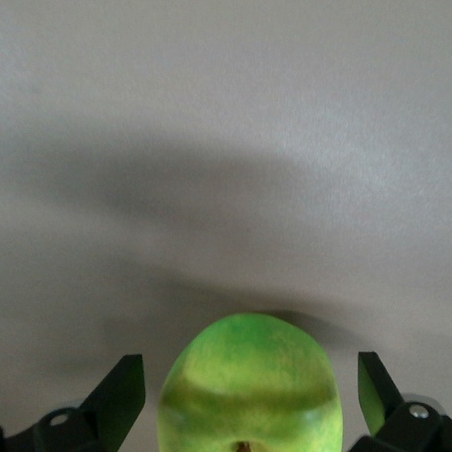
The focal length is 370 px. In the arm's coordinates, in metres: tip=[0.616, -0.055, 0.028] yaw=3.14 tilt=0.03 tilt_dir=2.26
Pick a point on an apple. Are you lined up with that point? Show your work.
Apple: at (248, 395)
Spot straight below the gripper: (251, 360)
Gap right in the picture ≈ -0.001 m
Gap up in the picture ≈ 0.001 m
Picture right, in the arm's axes = (cos(yaw), sin(yaw)) = (cos(3.14), sin(3.14)) = (-1.000, 0.002)
Picture up, in the arm's axes = (-sin(yaw), cos(yaw)) = (-0.002, -1.000)
Move = gap right · picture right + gap up · picture up = -0.001 · (-1.000, 0.002) + 0.001 · (-0.002, -1.000) = (0.001, -0.001) m
New position = tip + move = (0.616, -0.055) + (0.001, -0.001) = (0.617, -0.056) m
Distance to move = √(0.001² + (-0.001)²) = 0.001 m
Lined up (within 0.02 m)? 0.001 < 0.02, so yes
